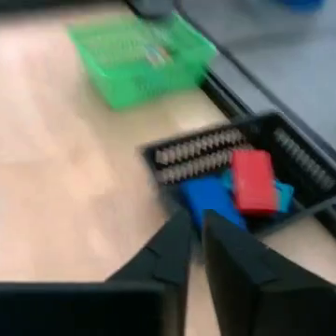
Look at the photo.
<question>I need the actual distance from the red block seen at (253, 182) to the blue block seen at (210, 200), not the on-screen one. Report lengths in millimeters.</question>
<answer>42 mm</answer>
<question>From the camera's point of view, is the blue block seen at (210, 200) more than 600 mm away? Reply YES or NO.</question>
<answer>NO</answer>
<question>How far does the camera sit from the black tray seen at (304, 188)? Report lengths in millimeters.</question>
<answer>290 mm</answer>
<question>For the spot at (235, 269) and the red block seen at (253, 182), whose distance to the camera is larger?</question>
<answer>The red block seen at (253, 182)</answer>
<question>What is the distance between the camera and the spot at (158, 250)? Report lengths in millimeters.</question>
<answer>72 mm</answer>
